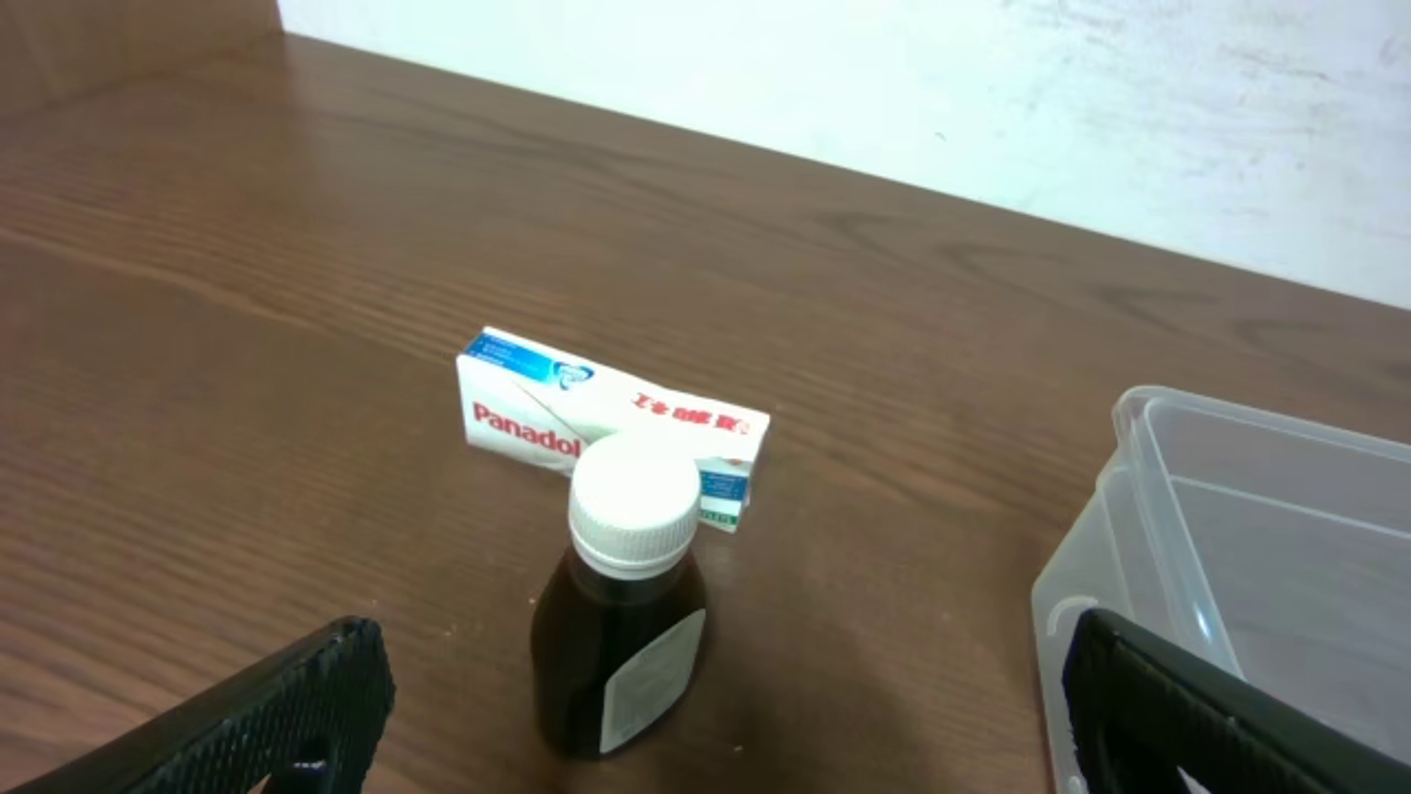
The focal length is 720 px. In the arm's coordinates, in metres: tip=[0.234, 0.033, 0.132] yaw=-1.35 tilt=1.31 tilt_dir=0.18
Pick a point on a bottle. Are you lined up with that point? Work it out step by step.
Bottle: pixel (625, 629)
Going straight down, the gripper lands: below the image
Offset right in the image ≈ -0.009 m
Offset up in the image ≈ 0.046 m
Image right, in the arm's axes = (cos(yaw), sin(yaw)) = (cos(-1.35), sin(-1.35)) = (0.219, -0.976)
Image up, in the arm's axes = (-sin(yaw), cos(yaw)) = (0.976, 0.219)
Move = offset right * image right + offset up * image up = -0.009 * (0.219, -0.976) + 0.046 * (0.976, 0.219) = (0.043, 0.019) m
Goal = tip + move = (0.234, 0.033) + (0.043, 0.019) = (0.277, 0.052) m
Length of the move = sqrt(0.043^2 + 0.019^2) = 0.047 m
Lined up (within 0.02 m)? 0.047 >= 0.02, so no
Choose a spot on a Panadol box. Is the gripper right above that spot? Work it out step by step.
Panadol box: pixel (552, 409)
Going straight down, the gripper lands: below the image
Offset right in the image ≈ -0.045 m
Offset up in the image ≈ 0.156 m
Image right, in the arm's axes = (cos(yaw), sin(yaw)) = (cos(-1.35), sin(-1.35)) = (0.219, -0.976)
Image up, in the arm's axes = (-sin(yaw), cos(yaw)) = (0.976, 0.219)
Move = offset right * image right + offset up * image up = -0.045 * (0.219, -0.976) + 0.156 * (0.976, 0.219) = (0.142, 0.078) m
Goal = tip + move = (0.234, 0.033) + (0.142, 0.078) = (0.376, 0.111) m
Length of the move = sqrt(0.142^2 + 0.078^2) = 0.162 m
Lined up (within 0.02 m)? 0.162 >= 0.02, so no
